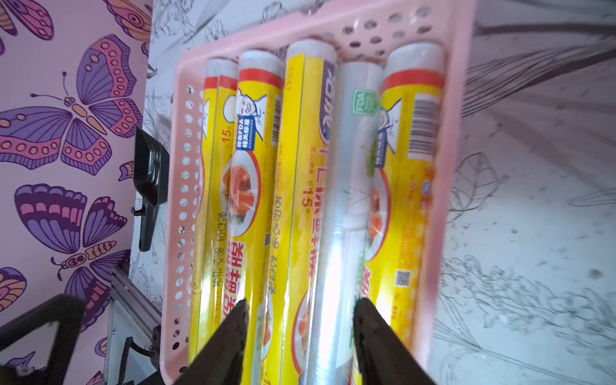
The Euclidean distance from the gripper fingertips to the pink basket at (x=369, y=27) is 0.164 metres.
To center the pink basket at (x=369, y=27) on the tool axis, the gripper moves 0.043 metres to the right and 0.113 metres up.
